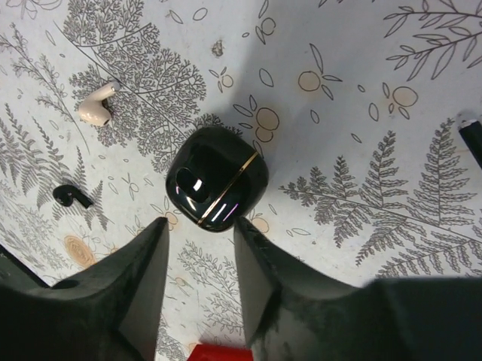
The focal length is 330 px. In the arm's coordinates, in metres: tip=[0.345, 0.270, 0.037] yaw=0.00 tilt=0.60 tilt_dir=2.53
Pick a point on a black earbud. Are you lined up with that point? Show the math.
Black earbud: pixel (67, 193)
Spot straight below the gripper: (204, 220)
Offset right in the picture ≈ -0.131 m
Offset up in the picture ≈ -0.038 m, ignoring height (the point only appears above the landing spot because of the viewpoint)
Picture right, in the arm's axes = (cos(yaw), sin(yaw)) = (cos(0.00), sin(0.00)) = (1.000, 0.000)
Picture up, in the arm's axes = (-sin(yaw), cos(yaw)) = (0.000, 1.000)
Move = offset right × picture right + offset up × picture up = -0.131 × (1.000, 0.000) + (-0.038) × (0.000, 1.000) = (-0.131, -0.038) m
Target = tip + move = (0.345, 0.270) + (-0.131, -0.038) = (0.214, 0.232) m
Distance to move = √((-0.131)² + (-0.038)²) = 0.136 m
Lined up (within 0.02 m)? 0.136 ≥ 0.02, so no
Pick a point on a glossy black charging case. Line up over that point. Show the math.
Glossy black charging case: pixel (218, 172)
Spot straight below the gripper: (204, 220)
Offset right in the picture ≈ 0.004 m
Offset up in the picture ≈ 0.024 m
Picture right, in the arm's axes = (cos(yaw), sin(yaw)) = (cos(0.00), sin(0.00)) = (1.000, 0.000)
Picture up, in the arm's axes = (-sin(yaw), cos(yaw)) = (0.000, 1.000)
Move = offset right × picture right + offset up × picture up = 0.004 × (1.000, 0.000) + 0.024 × (0.000, 1.000) = (0.004, 0.024) m
Target = tip + move = (0.345, 0.270) + (0.004, 0.024) = (0.349, 0.294) m
Distance to move = √(0.004² + 0.024²) = 0.024 m
Lined up before the move (within 0.02 m)? 0.024 ≥ 0.02, so no
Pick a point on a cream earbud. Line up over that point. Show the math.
Cream earbud: pixel (94, 114)
Spot straight below the gripper: (204, 220)
Offset right in the picture ≈ -0.081 m
Offset up in the picture ≈ 0.033 m
Picture right, in the arm's axes = (cos(yaw), sin(yaw)) = (cos(0.00), sin(0.00)) = (1.000, 0.000)
Picture up, in the arm's axes = (-sin(yaw), cos(yaw)) = (0.000, 1.000)
Move = offset right × picture right + offset up × picture up = -0.081 × (1.000, 0.000) + 0.033 × (0.000, 1.000) = (-0.081, 0.033) m
Target = tip + move = (0.345, 0.270) + (-0.081, 0.033) = (0.264, 0.303) m
Distance to move = √((-0.081)² + 0.033²) = 0.087 m
Lined up before the move (within 0.02 m)? 0.087 ≥ 0.02, so no
